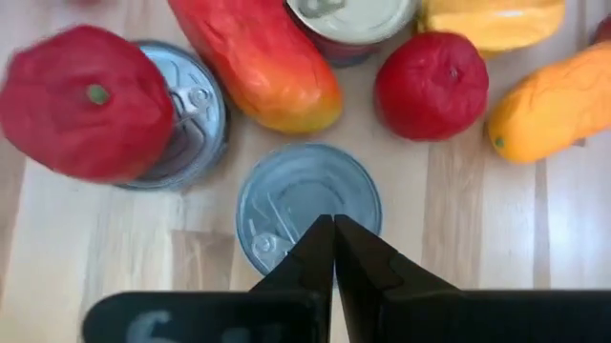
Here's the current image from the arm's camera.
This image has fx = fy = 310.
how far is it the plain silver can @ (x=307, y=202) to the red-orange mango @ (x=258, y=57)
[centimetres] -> 8.2 cm
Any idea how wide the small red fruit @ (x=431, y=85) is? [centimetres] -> 6.5 cm
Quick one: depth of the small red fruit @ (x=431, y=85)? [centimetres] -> 17.1 cm
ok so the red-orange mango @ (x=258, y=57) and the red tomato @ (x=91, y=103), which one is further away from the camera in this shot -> the red-orange mango
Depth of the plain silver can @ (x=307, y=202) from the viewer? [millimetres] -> 173 mm
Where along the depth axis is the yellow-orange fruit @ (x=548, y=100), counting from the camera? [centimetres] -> 19.5 cm
